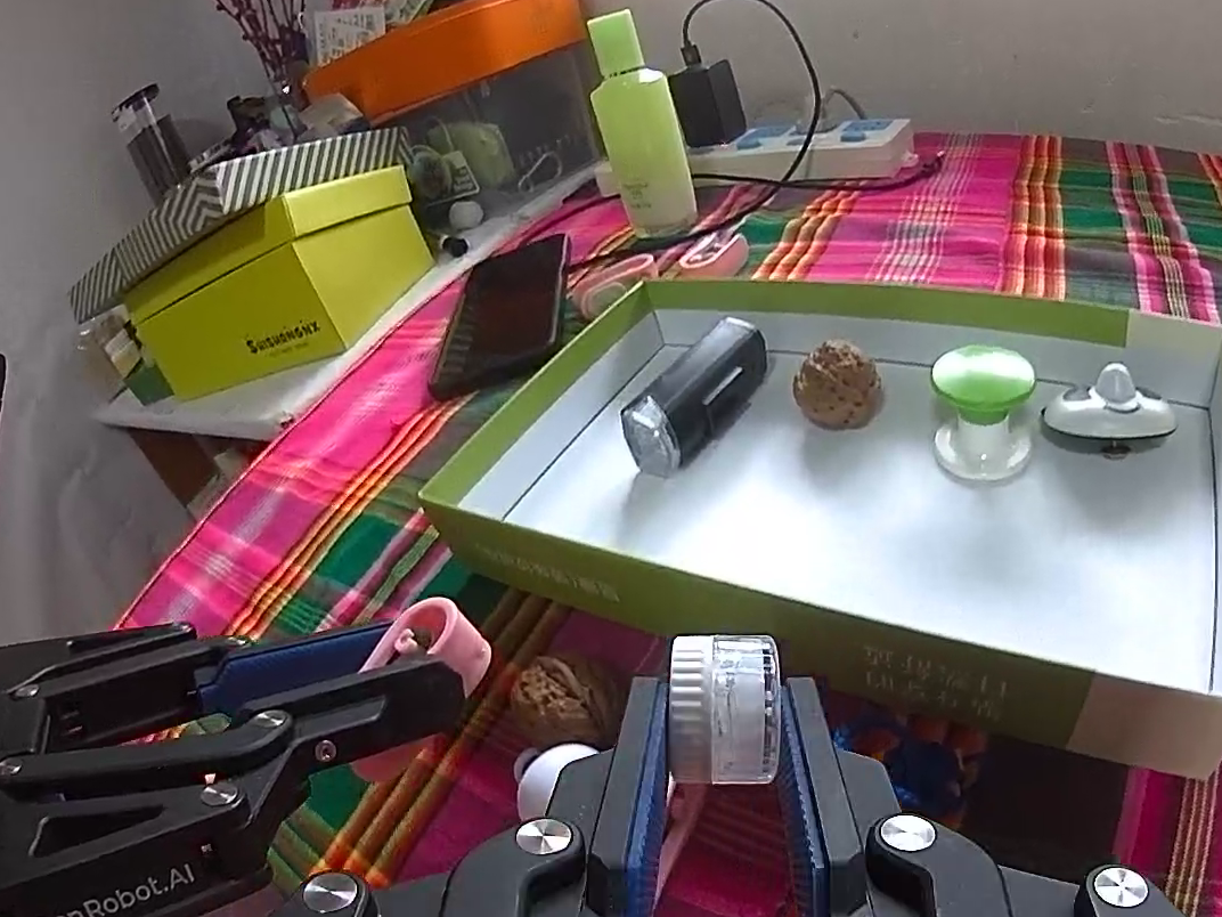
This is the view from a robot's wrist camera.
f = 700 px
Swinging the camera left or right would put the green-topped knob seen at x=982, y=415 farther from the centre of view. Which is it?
Left.

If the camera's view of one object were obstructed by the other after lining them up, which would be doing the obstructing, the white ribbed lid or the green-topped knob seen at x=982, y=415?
The white ribbed lid.

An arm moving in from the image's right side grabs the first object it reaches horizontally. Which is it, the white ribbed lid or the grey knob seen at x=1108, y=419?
The grey knob.

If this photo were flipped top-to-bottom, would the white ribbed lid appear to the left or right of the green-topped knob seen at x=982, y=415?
Left.

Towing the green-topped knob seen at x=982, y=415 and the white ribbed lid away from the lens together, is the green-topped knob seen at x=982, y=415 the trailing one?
No.

